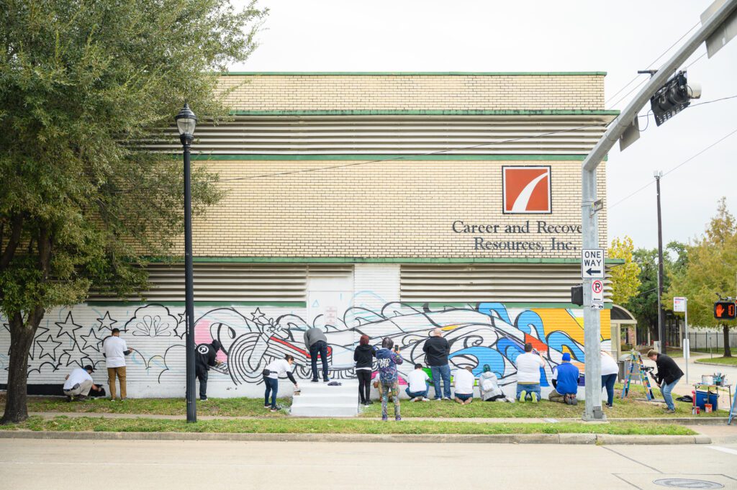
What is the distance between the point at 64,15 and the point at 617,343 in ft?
78.0

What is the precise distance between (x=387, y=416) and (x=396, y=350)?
169cm

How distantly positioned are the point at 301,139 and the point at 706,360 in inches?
1305

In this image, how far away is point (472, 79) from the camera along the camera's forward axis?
18266mm

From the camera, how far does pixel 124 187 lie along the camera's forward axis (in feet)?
54.2

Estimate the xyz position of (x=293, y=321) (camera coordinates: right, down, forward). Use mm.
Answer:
(-1942, 1970, 17719)

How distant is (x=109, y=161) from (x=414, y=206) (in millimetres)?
7653

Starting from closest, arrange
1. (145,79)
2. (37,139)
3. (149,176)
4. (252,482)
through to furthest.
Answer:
(252,482)
(37,139)
(145,79)
(149,176)

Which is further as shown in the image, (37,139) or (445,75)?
(445,75)

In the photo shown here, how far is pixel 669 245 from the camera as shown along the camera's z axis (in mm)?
71688

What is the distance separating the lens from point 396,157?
59.3ft

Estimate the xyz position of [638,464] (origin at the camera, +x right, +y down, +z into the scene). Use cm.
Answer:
(418, 340, 1062)

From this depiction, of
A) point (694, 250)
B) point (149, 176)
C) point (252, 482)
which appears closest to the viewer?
point (252, 482)

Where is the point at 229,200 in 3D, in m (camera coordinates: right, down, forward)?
(-3.63, -1.16, 17.89)

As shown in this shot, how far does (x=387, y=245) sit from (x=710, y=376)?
8.62 metres

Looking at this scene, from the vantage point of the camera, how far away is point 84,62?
11922mm

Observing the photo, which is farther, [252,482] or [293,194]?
[293,194]

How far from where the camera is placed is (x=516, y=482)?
911cm

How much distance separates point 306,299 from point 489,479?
922 cm

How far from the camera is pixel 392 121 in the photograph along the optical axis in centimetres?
1814

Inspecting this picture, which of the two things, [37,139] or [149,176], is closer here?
[37,139]

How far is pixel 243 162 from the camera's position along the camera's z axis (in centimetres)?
1806

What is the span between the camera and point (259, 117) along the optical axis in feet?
59.2
